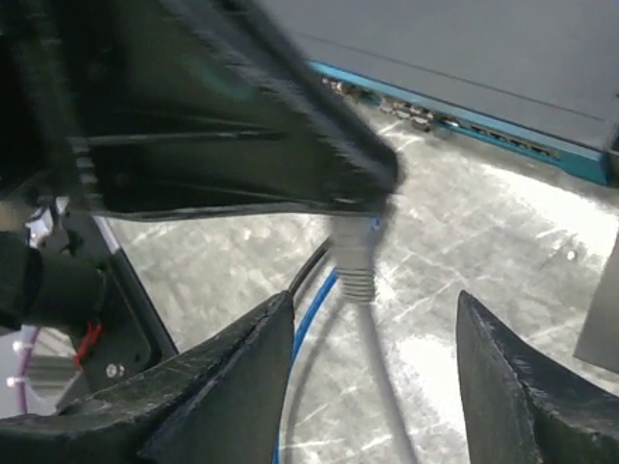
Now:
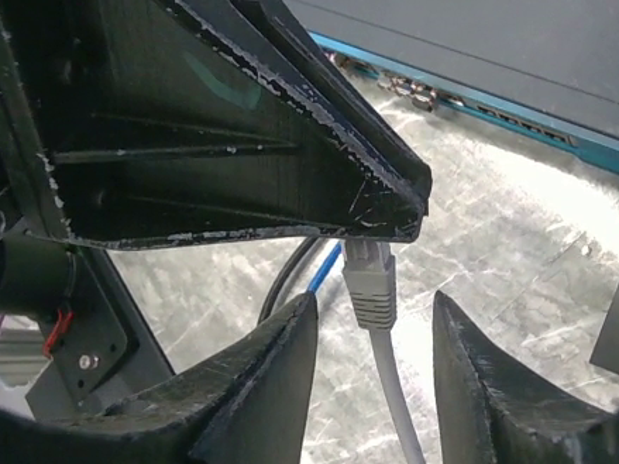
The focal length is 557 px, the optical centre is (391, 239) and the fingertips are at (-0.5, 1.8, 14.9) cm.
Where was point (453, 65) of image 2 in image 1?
[446, 89]
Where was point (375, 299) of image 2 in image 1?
[356, 273]
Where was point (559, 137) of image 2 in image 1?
[544, 151]
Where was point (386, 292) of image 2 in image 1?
[365, 266]
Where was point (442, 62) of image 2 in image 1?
[436, 87]
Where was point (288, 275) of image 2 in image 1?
[299, 286]
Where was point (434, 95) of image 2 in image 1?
[432, 117]
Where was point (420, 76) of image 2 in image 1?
[417, 100]
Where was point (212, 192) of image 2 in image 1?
[214, 175]
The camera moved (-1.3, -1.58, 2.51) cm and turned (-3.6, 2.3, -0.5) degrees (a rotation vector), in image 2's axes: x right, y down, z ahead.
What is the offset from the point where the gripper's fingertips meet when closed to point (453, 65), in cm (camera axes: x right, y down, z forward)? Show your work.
In image 1: (446, 89)
Lens distortion: small
Without the rotation = (446, 89) rotated by (3.6, -2.3, 0.5) degrees = (426, 52)
Disparity in x = 426 − 453 = -27 px
Pixels from centre = 426 − 391 = 35 px
Depth = (focal length × move right − pixels from centre × move ahead) ÷ disparity = (557 × (-1.3) − 35 × 2.51) ÷ (-27) = (-724.1 − 87.85) ÷ (-27) = -811.95 ÷ (-27) = 30.1 cm
Right of the camera = (x − centre x) × depth ÷ focal length = (453 − 391) × 30.1 ÷ 557 = 3.4 cm
Down from the camera = (y − centre y) × depth ÷ focal length = (65 − 239) × 30.1 ÷ 557 = -9.4 cm
Offset = (right, down, depth) − fingertips = (3.4, -9.4, 30.1) − (-0.5, 1.8, 14.9) = (3.9, -11.2, 15.2) cm
Between the fingers? no
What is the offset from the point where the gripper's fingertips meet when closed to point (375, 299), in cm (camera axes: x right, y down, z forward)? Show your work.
In image 1: (356, 273)
Lens distortion: small
Without the rotation = (356, 273) rotated by (3.6, -2.3, 0.5) degrees = (333, 238)
Disparity in y = 238 − 299 = -61 px
Pixels from centre = 238 − 239 = -1 px
Depth = (focal length × move down − pixels from centre × move ahead) ÷ disparity = (557 × (-1.58) − (-1) × 2.51) ÷ (-61) = (-880.06 − (-2.51)) ÷ (-61) = -877.55 ÷ (-61) = 14.4 cm
Right of the camera = (x − centre x) × depth ÷ focal length = (375 − 391) × 14.4 ÷ 557 = -0.4 cm
Down from the camera = (y − centre y) × depth ÷ focal length = (299 − 239) × 14.4 ÷ 557 = 1.6 cm
Offset = (right, down, depth) − fingertips = (-0.4, 1.6, 14.4) − (-0.5, 1.8, 14.9) = (0.1, -0.2, -0.5) cm
Between the fingers? yes
